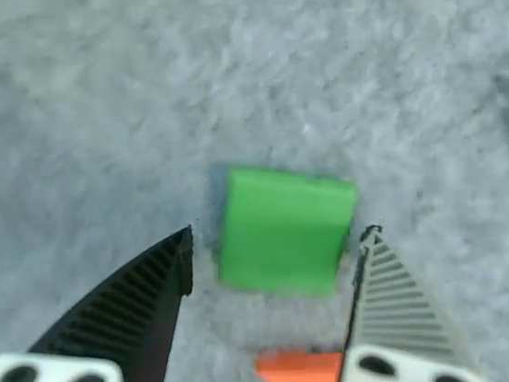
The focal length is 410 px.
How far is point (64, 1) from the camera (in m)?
0.11
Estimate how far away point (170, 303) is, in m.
0.10
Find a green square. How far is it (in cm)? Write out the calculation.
Location: (287, 221)
Edge pixels: (224, 225), (343, 240)
Span in pixels = √((343 - 224)² + (240 - 225)²) = 120 px
True span ≈ 3.4 cm
Distance from the camera = focal length × true span / span in pixels = 410 × 3.4 / 120 = 11.6 cm
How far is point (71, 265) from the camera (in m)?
0.14
